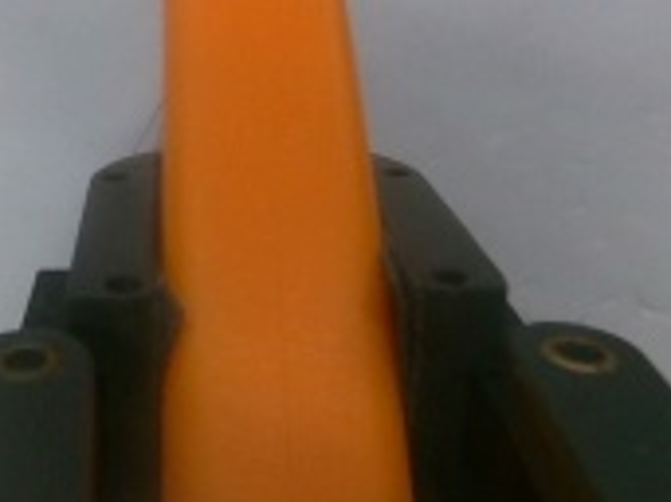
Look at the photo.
How much greater is the camera distance to point (68, 29) than to point (457, 374)? No need to be exact.
4 inches
Tell me how far it is between point (68, 29) and point (457, 374). No need to be exact.
5 inches
please estimate depth for point (484, 319)
No need to be exact.
3 inches
